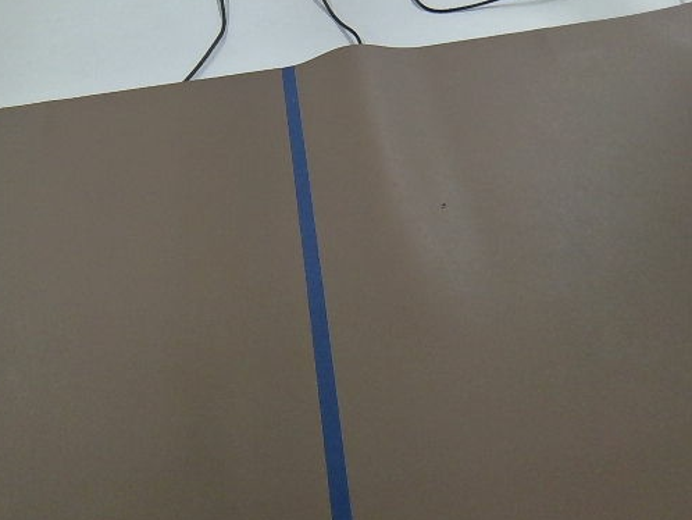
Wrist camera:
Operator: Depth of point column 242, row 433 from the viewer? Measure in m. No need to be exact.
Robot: 0.35
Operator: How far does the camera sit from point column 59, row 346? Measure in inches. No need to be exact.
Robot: 15
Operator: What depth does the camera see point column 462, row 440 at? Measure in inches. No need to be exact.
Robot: 14
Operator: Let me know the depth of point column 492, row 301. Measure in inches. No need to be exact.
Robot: 15
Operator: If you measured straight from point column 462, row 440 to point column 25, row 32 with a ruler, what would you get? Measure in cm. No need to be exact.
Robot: 66
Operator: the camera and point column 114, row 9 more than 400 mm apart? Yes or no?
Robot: Yes
